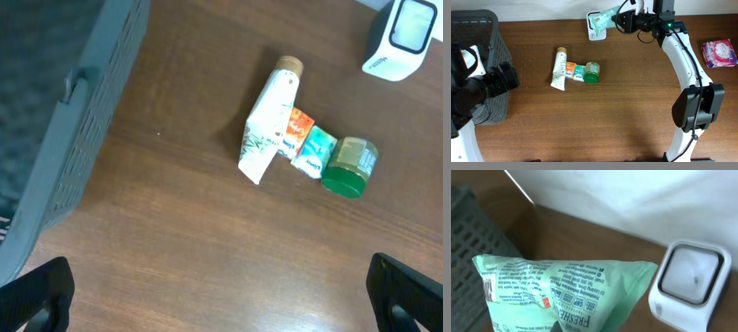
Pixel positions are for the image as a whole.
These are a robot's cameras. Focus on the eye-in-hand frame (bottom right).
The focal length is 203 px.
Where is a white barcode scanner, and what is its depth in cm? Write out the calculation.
Location: (689, 289)
Edge pixels: (673, 326), (705, 242)
Size in the image = √((705 - 673)² + (326 - 242)²) = 90 px
Real size ≈ 14.0 cm
Distance from the camera = focal length × real size / size in the image = 203 × 14.0 / 90 = 31.6 cm
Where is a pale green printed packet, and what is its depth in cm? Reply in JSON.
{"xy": [559, 304], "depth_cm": 8.3}
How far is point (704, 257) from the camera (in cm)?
28.6
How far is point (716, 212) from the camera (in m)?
0.28
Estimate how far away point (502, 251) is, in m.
0.54
